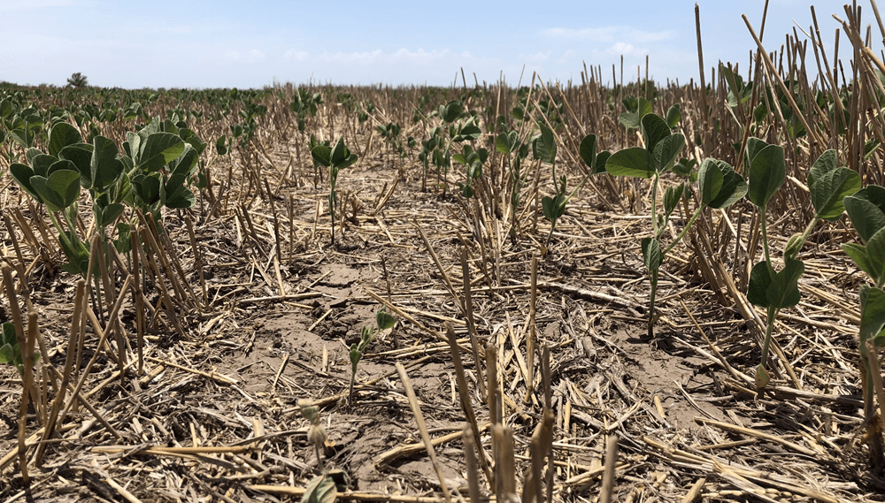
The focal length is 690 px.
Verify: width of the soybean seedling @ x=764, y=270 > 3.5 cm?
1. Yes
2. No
1
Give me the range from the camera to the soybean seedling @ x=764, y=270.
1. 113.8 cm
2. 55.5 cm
2
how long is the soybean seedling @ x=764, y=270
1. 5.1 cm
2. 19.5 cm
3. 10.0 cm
2
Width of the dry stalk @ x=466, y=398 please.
0.5 cm
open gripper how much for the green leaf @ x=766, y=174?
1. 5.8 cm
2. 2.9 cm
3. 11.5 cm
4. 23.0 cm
2
